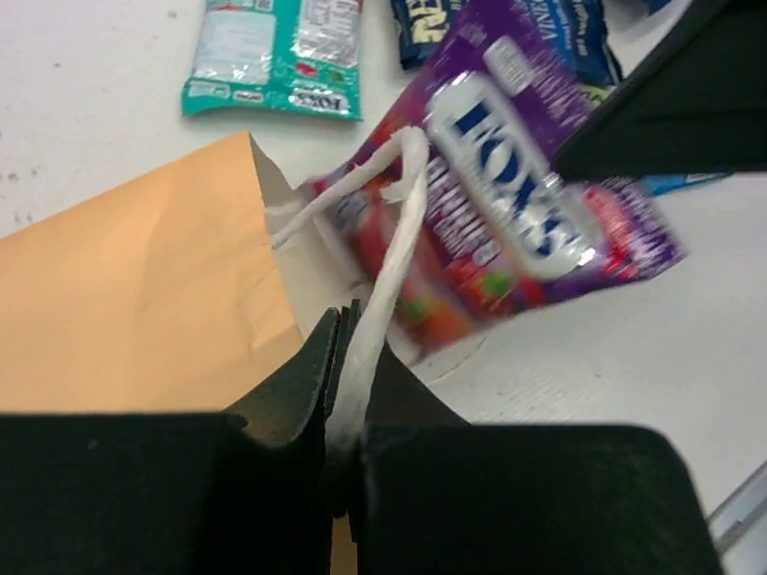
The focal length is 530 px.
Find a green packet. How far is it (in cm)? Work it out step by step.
Position in the image: (279, 38)
Edges: (204, 22), (357, 30)
Span in pixels = sqrt((357 - 204)**2 + (30 - 22)**2) = 153 px
True span ~ 11.9 cm
Depth = focal length * true span / span in pixels = 530 * 11.9 / 153 = 41.2 cm
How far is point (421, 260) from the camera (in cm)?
25.3
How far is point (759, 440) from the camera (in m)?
0.376
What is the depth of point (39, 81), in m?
0.399
